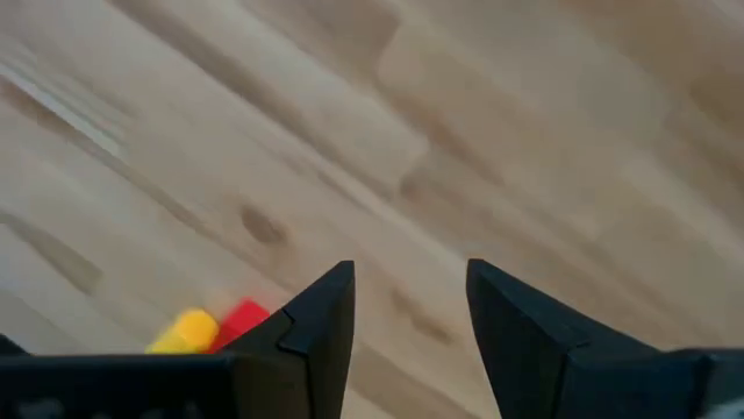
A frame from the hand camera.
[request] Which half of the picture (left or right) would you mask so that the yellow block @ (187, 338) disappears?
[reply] left
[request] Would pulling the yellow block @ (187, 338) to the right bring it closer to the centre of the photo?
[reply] yes
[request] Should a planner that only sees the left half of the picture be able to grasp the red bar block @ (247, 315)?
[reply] yes
